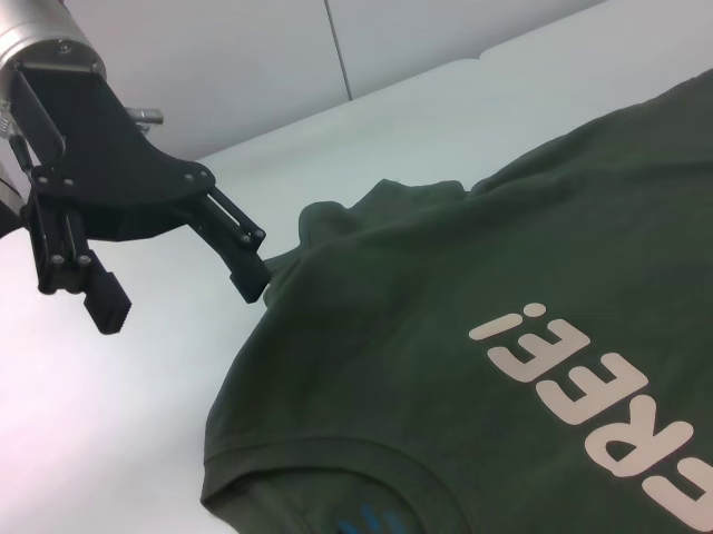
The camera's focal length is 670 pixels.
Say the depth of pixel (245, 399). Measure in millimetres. Somewhere near 408 millimetres.
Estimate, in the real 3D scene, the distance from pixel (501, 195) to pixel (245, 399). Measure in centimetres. It's about 24.1 centimetres.
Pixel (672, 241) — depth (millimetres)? Roughly 447 millimetres from the viewpoint.
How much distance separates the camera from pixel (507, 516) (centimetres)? Around 31.5 centimetres.
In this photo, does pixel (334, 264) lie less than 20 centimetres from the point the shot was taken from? no
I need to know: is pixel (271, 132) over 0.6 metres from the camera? yes
